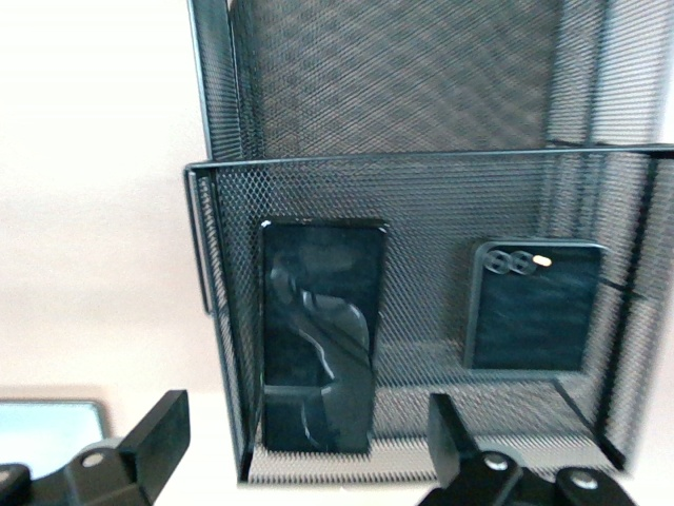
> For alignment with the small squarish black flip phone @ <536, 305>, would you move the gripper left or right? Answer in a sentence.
In this image, the small squarish black flip phone @ <536, 305> sits on the gripper's right.
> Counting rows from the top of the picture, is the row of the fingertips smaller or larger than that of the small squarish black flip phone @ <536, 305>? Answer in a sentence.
The row number is larger for the fingertips.
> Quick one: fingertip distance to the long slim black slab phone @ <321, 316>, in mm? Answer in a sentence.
Measured at the fingertips, my distance to the long slim black slab phone @ <321, 316> is 76 millimeters.
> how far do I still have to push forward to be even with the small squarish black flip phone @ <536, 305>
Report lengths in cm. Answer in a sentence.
In the gripper's forward direction, the gap from the tips to the small squarish black flip phone @ <536, 305> measures 6.7 centimeters.
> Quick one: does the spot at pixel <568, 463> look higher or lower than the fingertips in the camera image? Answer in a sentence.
The spot at pixel <568, 463> is lower in the camera image.
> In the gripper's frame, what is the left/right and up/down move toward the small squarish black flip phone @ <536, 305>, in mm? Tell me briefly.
It's 123 millimeters to the right and 24 millimeters up.
